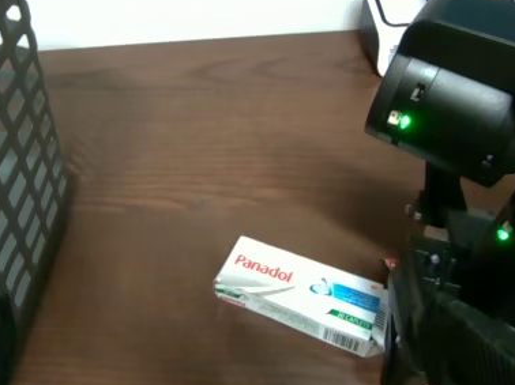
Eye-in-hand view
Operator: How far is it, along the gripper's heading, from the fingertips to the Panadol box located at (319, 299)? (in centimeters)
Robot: I'd say 18.0 centimeters.
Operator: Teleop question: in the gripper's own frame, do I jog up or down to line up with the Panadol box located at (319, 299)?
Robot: You'd move down.
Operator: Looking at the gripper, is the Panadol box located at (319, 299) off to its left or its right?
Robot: Hmm, right.
